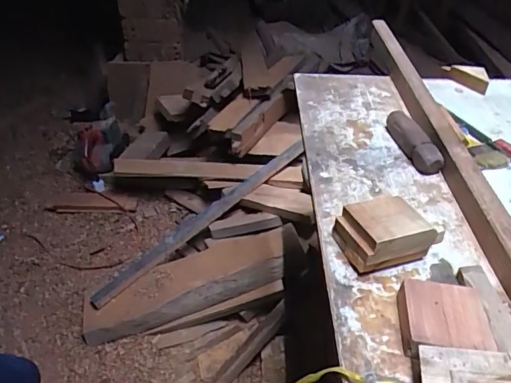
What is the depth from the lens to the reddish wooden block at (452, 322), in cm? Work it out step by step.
Edges: (399, 319), (487, 319)
Actual size across the view ≈ 10.3 cm
Size in the image = 487 - 399 = 88 px
Focal length ≈ 450 px
Depth = focal length * actual size / size in the image = 450 * 10.3 / 88 = 52.7 cm
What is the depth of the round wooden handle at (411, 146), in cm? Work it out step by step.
Edges: (391, 112), (437, 173)
Actual size across the view ≈ 13.9 cm
Size in the image = sqrt((437 - 391)^2 + (173 - 112)^2) = 76 px
Depth = focal length * actual size / size in the image = 450 * 13.9 / 76 = 82.3 cm
